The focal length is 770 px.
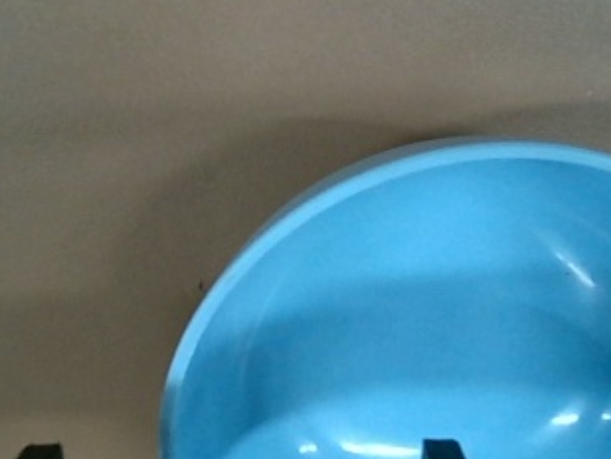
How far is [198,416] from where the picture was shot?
0.545 ft

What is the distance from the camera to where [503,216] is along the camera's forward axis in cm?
18.9

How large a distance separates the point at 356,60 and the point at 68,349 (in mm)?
109

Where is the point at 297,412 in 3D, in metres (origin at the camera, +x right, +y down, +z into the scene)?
(-0.002, 0.048, 0.206)

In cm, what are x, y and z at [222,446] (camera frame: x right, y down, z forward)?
(-2.0, 5.1, 18.6)

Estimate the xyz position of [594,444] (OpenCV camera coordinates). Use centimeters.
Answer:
(7.6, 5.6, 20.5)

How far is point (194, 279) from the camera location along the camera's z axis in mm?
204

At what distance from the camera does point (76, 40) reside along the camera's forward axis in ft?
0.590

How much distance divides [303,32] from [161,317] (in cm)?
8.5

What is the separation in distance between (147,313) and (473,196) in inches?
3.58

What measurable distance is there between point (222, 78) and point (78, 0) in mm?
38

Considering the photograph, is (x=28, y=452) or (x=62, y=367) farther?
(x=62, y=367)

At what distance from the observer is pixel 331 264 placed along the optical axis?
0.196m

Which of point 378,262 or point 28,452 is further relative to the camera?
point 378,262

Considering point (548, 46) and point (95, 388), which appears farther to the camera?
point (95, 388)

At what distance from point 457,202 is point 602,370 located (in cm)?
6.2

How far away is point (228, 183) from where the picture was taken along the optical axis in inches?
7.67

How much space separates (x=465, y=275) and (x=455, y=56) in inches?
2.18

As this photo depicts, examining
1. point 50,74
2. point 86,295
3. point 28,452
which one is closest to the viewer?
point 28,452

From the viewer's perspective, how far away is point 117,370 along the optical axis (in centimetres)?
21.3

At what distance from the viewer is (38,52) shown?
0.592ft

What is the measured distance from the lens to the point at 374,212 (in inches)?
7.53

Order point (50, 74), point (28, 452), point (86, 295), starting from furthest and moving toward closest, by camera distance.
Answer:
point (86, 295), point (50, 74), point (28, 452)
